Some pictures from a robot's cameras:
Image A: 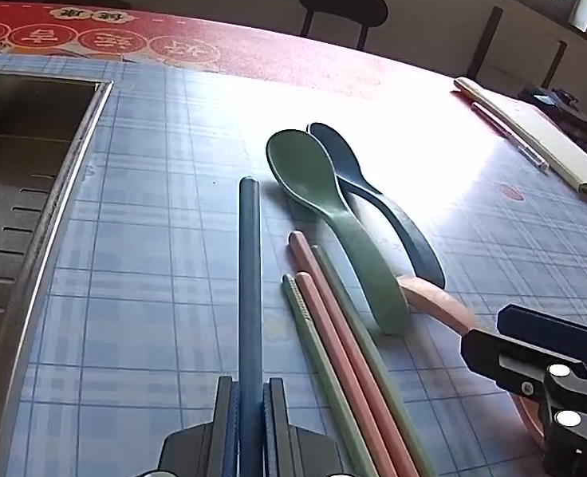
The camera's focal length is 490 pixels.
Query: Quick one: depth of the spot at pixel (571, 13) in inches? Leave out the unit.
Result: 59.9
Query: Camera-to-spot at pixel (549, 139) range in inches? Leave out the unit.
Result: 22.4
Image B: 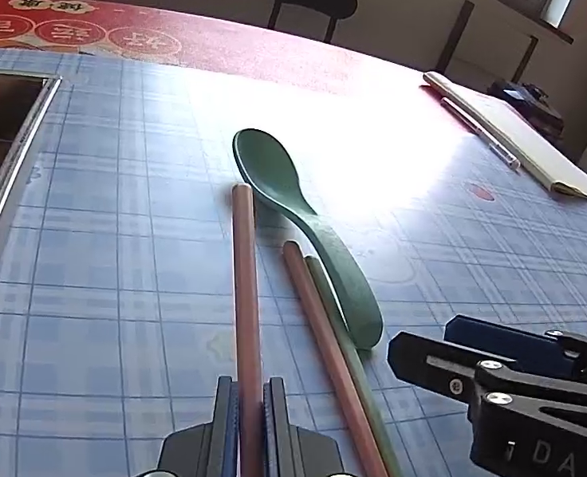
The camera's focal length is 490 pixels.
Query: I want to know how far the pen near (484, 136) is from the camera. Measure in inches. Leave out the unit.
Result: 20.6
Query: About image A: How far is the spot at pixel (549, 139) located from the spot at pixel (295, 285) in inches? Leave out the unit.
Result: 20.0
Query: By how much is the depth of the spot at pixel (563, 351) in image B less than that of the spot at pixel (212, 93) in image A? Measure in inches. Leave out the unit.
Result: 8.3
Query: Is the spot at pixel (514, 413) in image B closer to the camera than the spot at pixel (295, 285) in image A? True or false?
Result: True.
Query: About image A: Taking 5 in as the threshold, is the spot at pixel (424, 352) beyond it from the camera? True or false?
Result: True.
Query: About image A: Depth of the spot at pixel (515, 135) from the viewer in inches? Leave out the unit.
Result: 20.7
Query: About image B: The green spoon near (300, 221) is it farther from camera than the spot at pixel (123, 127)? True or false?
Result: False.
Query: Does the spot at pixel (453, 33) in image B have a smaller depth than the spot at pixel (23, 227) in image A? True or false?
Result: False.
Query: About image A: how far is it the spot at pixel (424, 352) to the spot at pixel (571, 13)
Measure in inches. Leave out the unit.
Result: 74.5
